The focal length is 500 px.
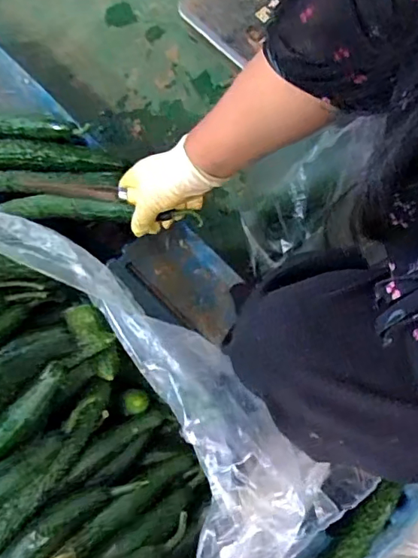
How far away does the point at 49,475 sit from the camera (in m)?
0.48

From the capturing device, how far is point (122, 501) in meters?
0.49

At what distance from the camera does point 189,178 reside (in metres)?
0.52

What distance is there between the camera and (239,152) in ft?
1.58

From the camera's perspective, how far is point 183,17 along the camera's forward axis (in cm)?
87.7

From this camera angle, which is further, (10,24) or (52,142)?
(10,24)

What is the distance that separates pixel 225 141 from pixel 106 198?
0.19 m

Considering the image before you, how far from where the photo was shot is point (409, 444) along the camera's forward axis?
35.0 cm

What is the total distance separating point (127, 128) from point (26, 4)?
0.34 m

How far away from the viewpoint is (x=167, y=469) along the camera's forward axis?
1.671 ft

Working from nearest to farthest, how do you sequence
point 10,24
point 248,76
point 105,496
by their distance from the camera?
point 248,76 < point 105,496 < point 10,24

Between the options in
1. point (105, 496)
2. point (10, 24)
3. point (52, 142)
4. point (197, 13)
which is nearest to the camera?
point (105, 496)

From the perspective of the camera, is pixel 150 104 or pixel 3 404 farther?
pixel 150 104

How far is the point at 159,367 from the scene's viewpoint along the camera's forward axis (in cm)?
46.8

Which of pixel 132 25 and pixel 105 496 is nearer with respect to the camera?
pixel 105 496

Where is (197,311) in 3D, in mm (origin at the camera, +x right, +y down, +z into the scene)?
(-12, 43, 652)

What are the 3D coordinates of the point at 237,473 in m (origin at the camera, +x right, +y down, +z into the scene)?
(0.026, 0.168, 0.430)

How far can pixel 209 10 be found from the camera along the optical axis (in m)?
0.87

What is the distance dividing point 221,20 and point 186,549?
2.626ft

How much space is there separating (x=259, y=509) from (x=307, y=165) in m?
0.40

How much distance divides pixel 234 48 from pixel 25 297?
584 millimetres

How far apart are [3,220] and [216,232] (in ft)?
1.37

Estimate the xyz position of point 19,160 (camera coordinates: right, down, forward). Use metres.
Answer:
(-0.249, -0.157, 0.700)
